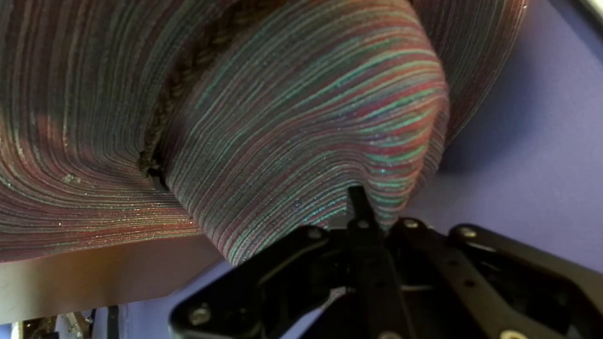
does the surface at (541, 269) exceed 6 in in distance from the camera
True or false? False.
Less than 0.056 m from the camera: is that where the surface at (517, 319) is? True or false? False.
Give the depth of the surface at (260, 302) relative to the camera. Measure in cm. ~9.2 cm.
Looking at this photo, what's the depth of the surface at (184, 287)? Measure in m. ~0.615 m.
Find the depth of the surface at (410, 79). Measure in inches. ~5.0 in.
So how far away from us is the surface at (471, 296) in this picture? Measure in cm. ~8.3 cm.
